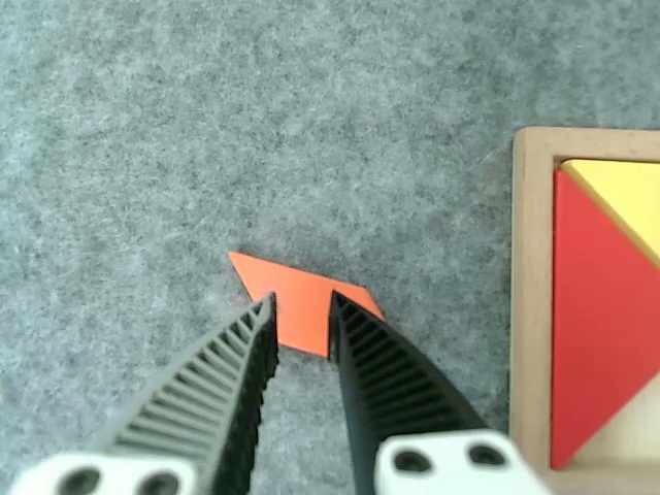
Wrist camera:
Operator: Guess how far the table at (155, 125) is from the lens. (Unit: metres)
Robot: 0.156 m, roughly.
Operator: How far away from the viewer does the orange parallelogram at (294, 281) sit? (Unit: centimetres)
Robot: 14.3 cm or so.
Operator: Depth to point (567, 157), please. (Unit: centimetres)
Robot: Point (567, 157) sits about 14.3 cm away.
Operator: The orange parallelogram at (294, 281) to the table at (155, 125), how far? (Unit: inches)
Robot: About 2.8 in apart.
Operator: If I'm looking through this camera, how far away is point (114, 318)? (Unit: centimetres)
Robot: The depth is 15.3 cm.
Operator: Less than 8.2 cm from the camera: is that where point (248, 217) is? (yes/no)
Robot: no
